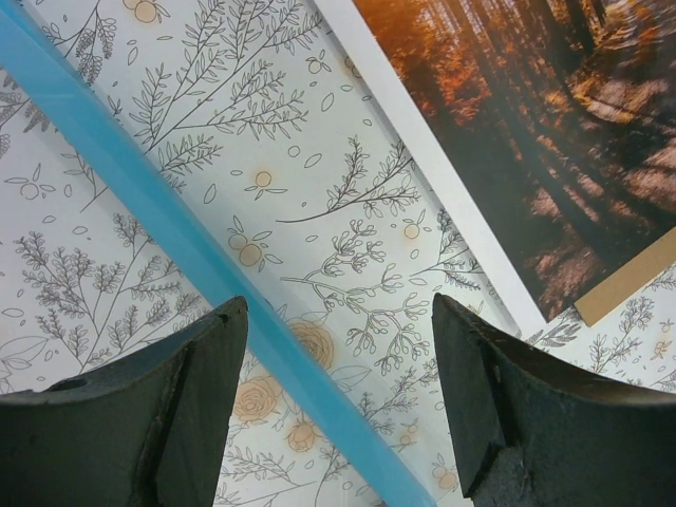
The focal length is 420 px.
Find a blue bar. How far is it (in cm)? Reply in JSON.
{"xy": [29, 57], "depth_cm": 18.0}
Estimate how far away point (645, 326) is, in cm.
28.2
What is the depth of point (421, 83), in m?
0.224
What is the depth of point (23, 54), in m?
0.180
